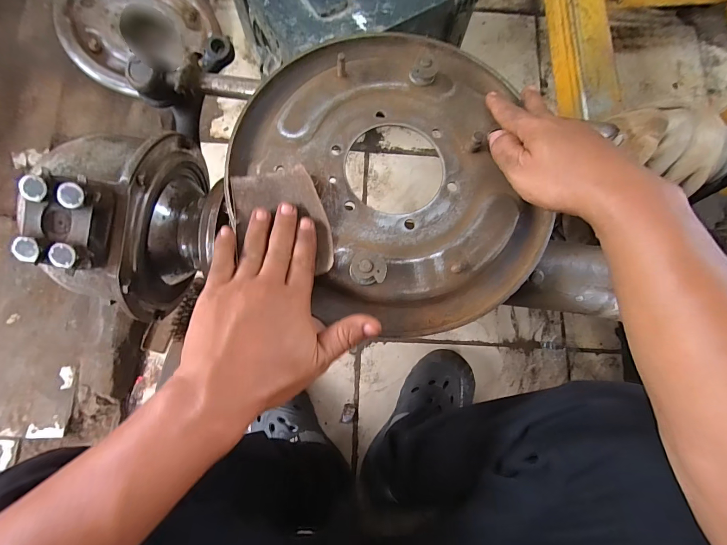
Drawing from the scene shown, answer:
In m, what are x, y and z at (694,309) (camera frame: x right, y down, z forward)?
(0.194, 0.022, 0.193)

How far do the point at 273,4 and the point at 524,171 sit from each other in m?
0.493

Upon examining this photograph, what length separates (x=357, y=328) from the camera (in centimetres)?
24.3

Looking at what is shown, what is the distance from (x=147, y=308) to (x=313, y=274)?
19.9 cm

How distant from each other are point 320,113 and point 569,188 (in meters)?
0.222

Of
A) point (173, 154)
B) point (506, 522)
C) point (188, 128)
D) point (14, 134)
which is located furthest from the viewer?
point (14, 134)

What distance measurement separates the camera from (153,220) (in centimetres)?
30.5

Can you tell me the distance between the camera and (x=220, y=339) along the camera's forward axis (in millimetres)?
210

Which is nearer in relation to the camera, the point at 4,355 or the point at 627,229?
the point at 627,229

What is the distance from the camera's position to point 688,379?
18.9 cm

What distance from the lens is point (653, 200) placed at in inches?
8.22

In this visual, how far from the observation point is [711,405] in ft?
0.590

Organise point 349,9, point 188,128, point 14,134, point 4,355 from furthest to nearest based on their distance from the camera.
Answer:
point 14,134 → point 4,355 → point 349,9 → point 188,128

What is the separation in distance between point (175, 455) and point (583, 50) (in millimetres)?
793

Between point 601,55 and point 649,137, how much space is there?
1.188ft

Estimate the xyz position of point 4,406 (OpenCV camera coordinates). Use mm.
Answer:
(-610, 227, 559)

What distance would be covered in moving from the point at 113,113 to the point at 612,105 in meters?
0.935

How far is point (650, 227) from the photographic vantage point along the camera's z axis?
0.207 metres

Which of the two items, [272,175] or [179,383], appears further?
[272,175]

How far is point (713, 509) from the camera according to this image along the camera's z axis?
179 millimetres

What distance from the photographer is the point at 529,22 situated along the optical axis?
0.767 metres

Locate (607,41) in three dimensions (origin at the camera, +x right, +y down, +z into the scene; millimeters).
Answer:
(424, -402, 571)

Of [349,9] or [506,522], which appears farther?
[349,9]
